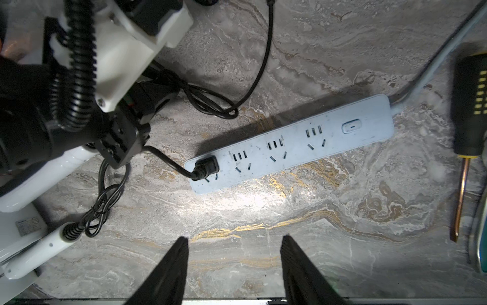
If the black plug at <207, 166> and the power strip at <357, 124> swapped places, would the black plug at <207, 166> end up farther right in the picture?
yes
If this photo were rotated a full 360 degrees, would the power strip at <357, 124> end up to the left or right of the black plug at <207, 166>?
right
